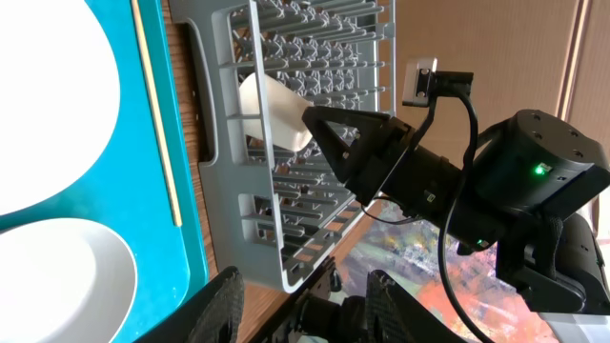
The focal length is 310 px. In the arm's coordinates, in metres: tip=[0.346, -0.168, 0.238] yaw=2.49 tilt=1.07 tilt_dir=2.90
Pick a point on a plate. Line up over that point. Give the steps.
Plate: pixel (69, 272)
Going straight down, the gripper lands at: (19, 201)
Error right in the image ≈ 0.031 m
Error up in the image ≈ -0.066 m
Image right, in the arm's axes = (cos(yaw), sin(yaw)) = (cos(2.49), sin(2.49)) = (-0.795, 0.606)
Image up, in the arm's axes = (-sin(yaw), cos(yaw)) = (-0.606, -0.795)
Move = error right × image right + error up × image up = 0.031 × (-0.795, 0.606) + (-0.066) × (-0.606, -0.795) = (0.015, 0.071) m
Goal = tip + move = (0.346, -0.168) + (0.015, 0.071) = (0.361, -0.097) m
Distance to move = √(0.015² + 0.071²) = 0.073 m
Already lined up (within 0.02 m)? 0.073 ≥ 0.02, so no
